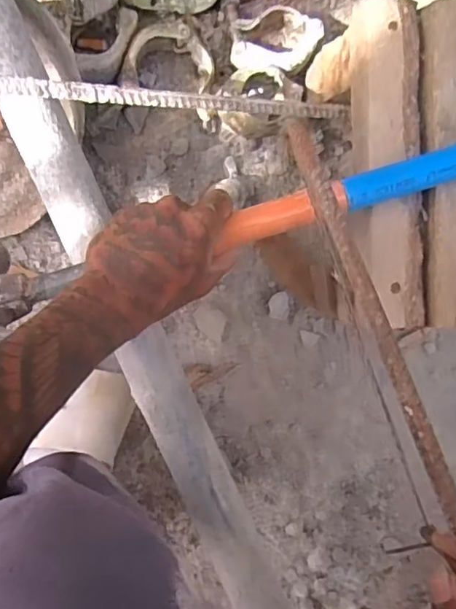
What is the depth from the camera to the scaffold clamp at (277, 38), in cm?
55.7
